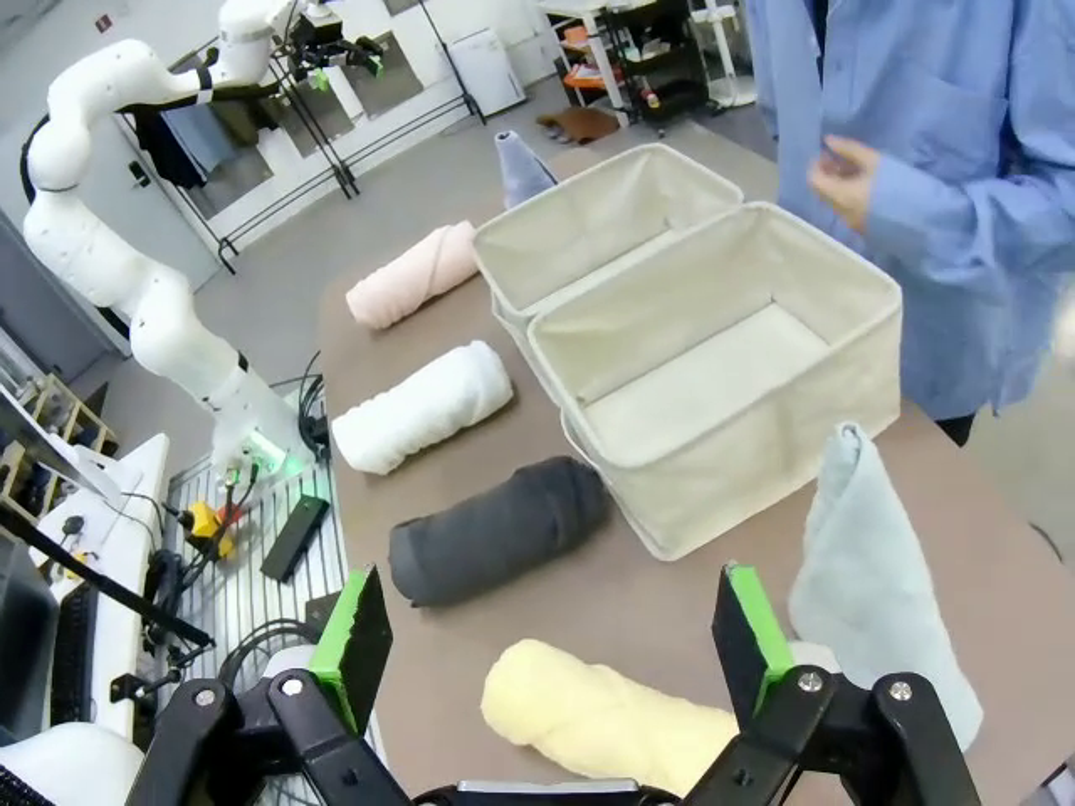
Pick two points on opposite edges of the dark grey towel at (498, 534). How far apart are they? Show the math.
Actual size ≈ 8.2 cm
Edges: (480, 495), (517, 575)
Apparent size = √((517 - 480)² + (575 - 495)²) = 88 px
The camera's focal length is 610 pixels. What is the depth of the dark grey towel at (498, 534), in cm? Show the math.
Depth = focal length · actual size / apparent size = 610 · 8.2 / 88 = 56.8 cm
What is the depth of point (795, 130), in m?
0.54
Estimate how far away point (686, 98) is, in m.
2.78
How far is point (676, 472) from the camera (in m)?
0.43
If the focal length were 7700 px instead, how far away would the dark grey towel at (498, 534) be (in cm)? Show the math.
Depth = focal length · actual size / apparent size = 7700 · 8.2 / 88 = 717.5 cm
